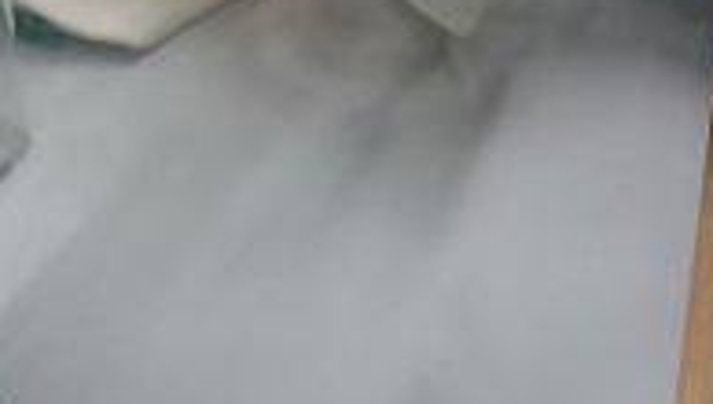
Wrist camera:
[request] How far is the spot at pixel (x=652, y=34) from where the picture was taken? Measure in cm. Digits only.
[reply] 34.8
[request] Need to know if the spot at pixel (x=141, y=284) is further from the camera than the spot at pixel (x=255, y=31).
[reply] no
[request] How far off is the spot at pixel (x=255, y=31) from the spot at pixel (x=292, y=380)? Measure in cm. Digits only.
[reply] 15.3
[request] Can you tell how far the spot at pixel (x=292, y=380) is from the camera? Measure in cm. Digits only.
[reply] 19.7
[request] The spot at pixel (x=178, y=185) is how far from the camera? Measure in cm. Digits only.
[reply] 23.8
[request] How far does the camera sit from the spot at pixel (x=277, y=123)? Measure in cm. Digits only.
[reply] 26.6
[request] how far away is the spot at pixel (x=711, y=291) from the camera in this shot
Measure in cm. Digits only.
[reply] 24.4
